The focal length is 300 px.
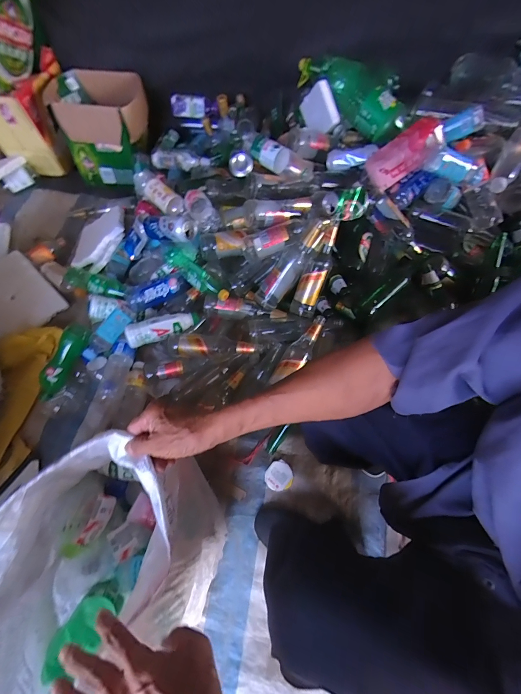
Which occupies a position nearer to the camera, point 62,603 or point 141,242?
point 62,603

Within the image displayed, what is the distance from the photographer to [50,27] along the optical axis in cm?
107.0

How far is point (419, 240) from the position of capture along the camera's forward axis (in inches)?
33.82

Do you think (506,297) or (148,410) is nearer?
(506,297)

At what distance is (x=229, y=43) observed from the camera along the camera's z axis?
972 mm

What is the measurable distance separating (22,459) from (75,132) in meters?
1.067

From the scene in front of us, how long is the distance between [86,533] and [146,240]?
780mm

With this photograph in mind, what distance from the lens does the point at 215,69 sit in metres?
1.073

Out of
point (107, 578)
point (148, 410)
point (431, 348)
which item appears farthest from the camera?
point (107, 578)

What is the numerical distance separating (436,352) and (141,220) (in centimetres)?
88.7

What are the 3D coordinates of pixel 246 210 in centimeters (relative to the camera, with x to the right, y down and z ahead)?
(-3.9, -36.9, 81.1)

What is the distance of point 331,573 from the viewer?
13.87 inches

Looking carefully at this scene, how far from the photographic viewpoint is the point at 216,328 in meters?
0.908

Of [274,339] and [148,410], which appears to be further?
[274,339]

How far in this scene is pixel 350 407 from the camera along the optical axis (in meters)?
0.359

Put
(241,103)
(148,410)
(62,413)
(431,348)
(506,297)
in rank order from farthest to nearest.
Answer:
1. (241,103)
2. (62,413)
3. (148,410)
4. (431,348)
5. (506,297)

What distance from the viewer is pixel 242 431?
371mm

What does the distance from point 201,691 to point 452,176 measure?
3.308 feet

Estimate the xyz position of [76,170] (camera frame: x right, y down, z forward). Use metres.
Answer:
(-0.729, -0.703, 1.188)

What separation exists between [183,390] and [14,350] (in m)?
0.516

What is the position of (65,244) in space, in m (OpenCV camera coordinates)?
(-0.680, -0.358, 1.045)

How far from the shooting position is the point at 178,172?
1.095m

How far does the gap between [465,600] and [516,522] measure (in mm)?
145
